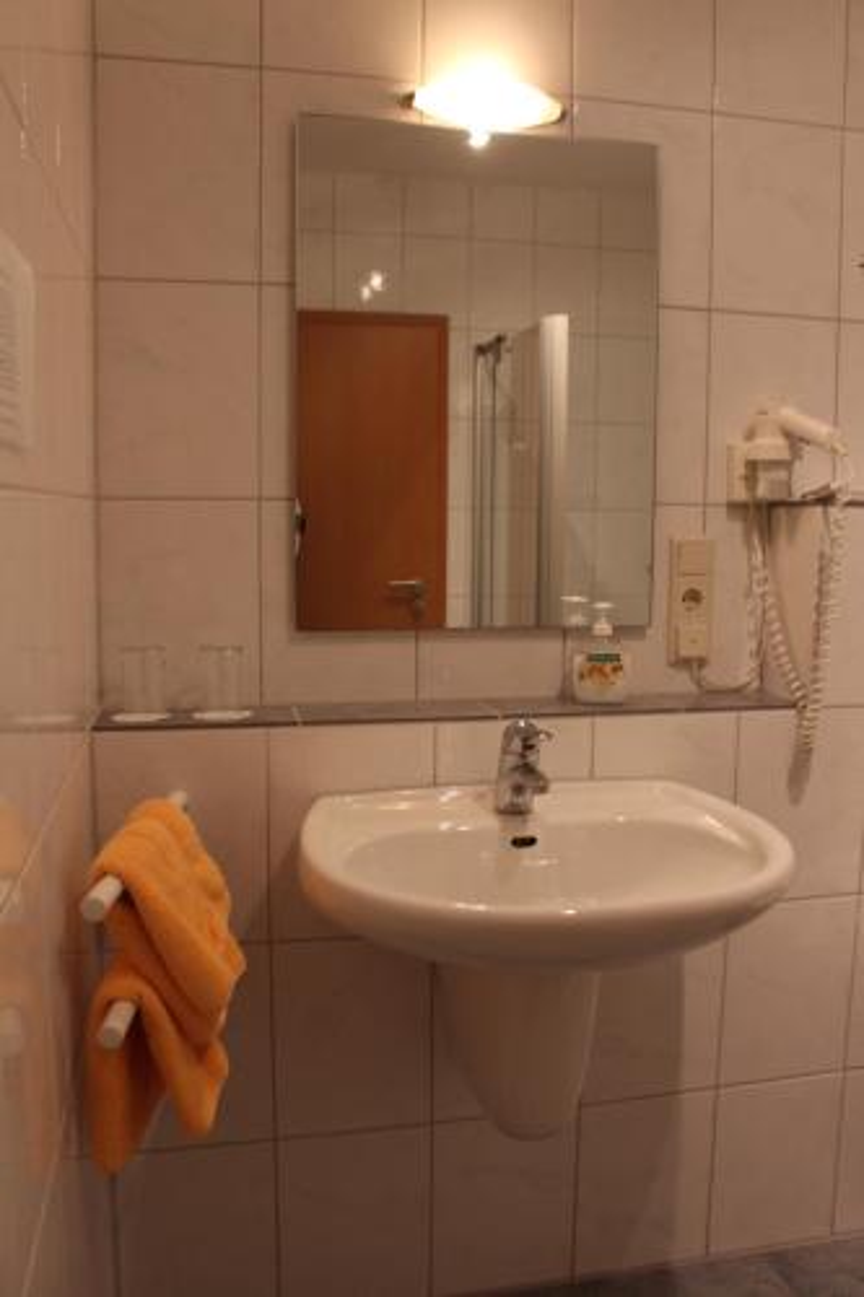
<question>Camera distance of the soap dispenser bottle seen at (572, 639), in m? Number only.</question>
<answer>1.883</answer>
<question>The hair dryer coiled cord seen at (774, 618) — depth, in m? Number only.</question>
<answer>1.883</answer>
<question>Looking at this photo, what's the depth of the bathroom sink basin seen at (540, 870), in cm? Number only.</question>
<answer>166.1</answer>
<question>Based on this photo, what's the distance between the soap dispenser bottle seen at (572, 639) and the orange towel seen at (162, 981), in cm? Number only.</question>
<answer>78.3</answer>
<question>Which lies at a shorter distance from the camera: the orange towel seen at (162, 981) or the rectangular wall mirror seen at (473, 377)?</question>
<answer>orange towel</answer>
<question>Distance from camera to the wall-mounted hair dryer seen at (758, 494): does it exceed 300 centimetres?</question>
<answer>no</answer>
